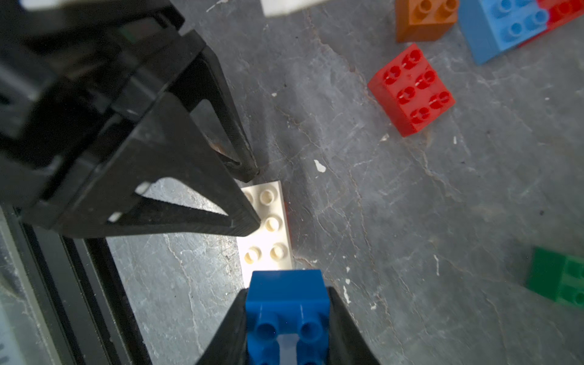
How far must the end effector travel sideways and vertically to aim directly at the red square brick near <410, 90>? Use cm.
Just 8.3 centimeters right and 7.8 centimeters up.
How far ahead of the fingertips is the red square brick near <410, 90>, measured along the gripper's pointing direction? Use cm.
Looks like 8.8 centimeters.
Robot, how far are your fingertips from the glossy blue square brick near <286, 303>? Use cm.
About 2.0 centimeters straight-line.
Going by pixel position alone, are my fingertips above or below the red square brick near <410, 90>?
In the 2D image, the fingertips are below the red square brick near <410, 90>.
